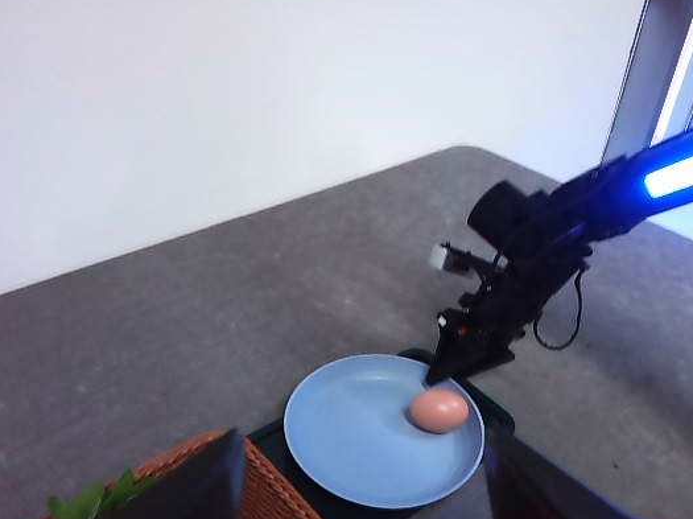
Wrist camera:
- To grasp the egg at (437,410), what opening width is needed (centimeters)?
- 6.2 cm
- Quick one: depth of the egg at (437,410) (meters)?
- 0.619 m
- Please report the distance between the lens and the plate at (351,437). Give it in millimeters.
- 617 mm
